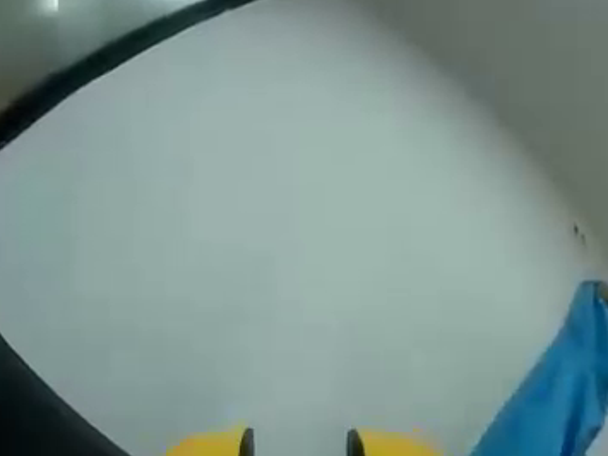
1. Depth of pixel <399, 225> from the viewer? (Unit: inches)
The camera is 34.7 inches from pixel <399, 225>.
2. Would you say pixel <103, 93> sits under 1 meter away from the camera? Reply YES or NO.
YES
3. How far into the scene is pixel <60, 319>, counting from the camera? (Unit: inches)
Around 20.0 inches.
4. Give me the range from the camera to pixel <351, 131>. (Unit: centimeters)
Maybe 96.4 centimeters.
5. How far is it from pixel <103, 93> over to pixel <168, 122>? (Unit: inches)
7.6 inches
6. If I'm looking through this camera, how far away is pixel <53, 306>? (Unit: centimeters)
It's 51.1 centimeters away.
